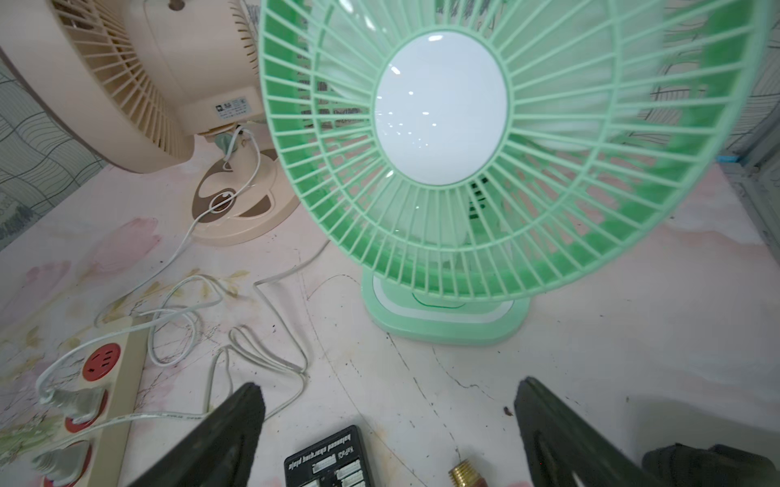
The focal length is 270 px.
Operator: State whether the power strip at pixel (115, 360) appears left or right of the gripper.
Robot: Hmm, left.
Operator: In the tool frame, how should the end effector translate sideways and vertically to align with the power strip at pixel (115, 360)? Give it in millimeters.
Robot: The gripper should go 301 mm to the left and 160 mm down.
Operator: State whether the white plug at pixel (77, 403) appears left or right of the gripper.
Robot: Hmm, left.
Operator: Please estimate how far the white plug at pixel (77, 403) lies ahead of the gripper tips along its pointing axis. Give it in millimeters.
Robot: Approx. 99 mm.
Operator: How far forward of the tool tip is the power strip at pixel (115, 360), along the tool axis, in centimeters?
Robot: 14.7 cm from the fingertips.
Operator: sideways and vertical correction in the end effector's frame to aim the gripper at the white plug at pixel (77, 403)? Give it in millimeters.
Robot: To line the gripper up with the white plug at pixel (77, 403) in its own frame, it should move 292 mm to the left and 156 mm down.
